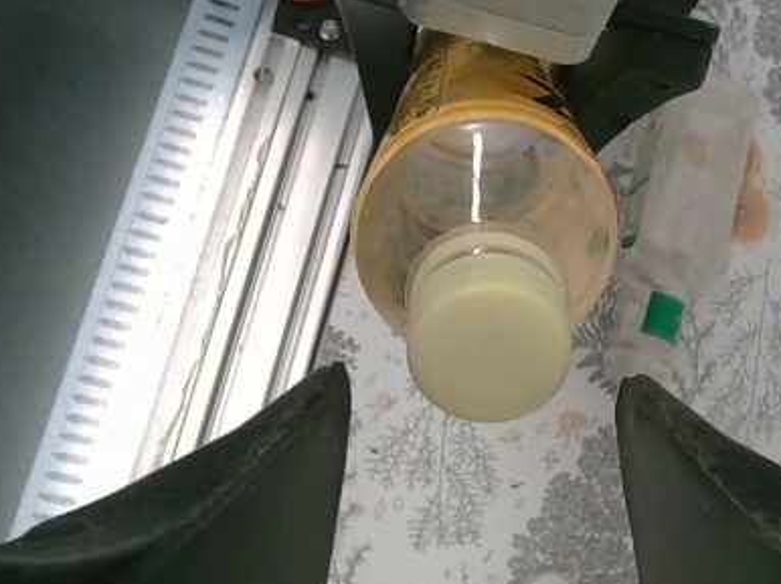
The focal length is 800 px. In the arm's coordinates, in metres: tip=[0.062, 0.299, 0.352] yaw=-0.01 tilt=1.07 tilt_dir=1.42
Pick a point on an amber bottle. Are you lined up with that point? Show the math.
Amber bottle: at (484, 203)
Spot straight below the gripper: (482, 390)
Gap right in the image ≈ 0.003 m
Gap up in the image ≈ 0.040 m
Image right, in the arm's axes = (cos(yaw), sin(yaw)) = (cos(-0.01), sin(-0.01)) = (1.000, -0.010)
Image up, in the arm's axes = (-sin(yaw), cos(yaw)) = (0.010, 1.000)
Move = gap right × image right + gap up × image up = 0.003 × (1.000, -0.010) + 0.040 × (0.010, 1.000) = (0.003, 0.040) m
Goal = tip + move = (0.062, 0.299) + (0.003, 0.040) = (0.065, 0.339) m
Distance to move = √(0.003² + 0.040²) = 0.040 m
Lined up (within 0.02 m)? 0.040 ≥ 0.02, so no
